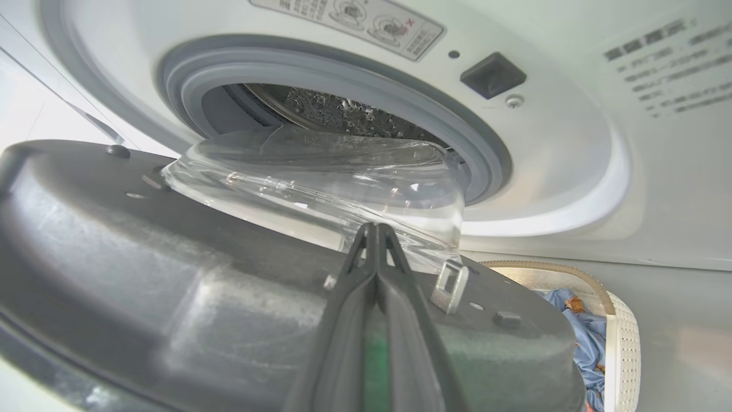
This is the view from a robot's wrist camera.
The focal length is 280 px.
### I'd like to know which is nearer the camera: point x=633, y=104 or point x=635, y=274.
Point x=633, y=104

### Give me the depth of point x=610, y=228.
0.259 meters

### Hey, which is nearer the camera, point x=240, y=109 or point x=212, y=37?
Point x=212, y=37

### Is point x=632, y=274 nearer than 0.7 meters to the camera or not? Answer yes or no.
Yes

